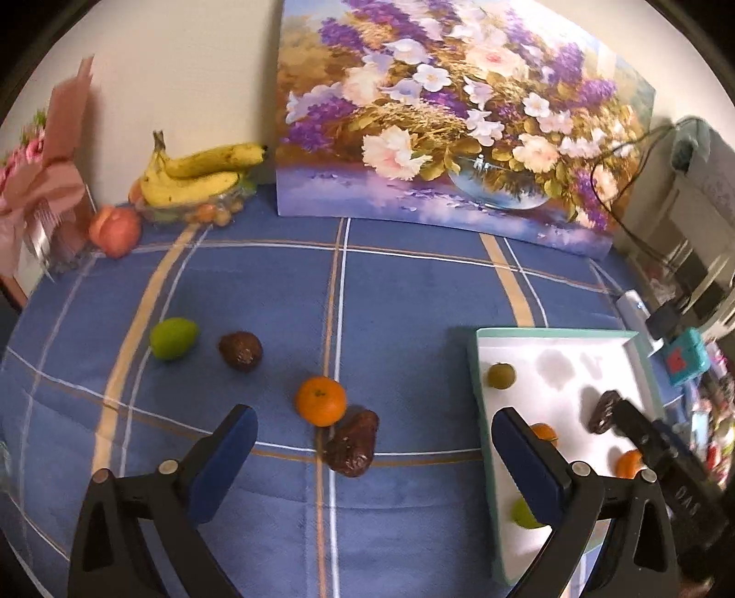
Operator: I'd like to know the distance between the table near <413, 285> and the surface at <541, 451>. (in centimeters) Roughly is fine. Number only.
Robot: 24
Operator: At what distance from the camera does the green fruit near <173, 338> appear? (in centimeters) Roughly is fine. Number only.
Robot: 21
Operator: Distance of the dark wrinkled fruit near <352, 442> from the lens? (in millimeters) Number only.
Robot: 184
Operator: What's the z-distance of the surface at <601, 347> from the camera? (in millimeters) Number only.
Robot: 281
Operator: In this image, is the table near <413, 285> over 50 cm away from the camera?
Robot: No
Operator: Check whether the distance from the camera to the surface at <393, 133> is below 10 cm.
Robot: No
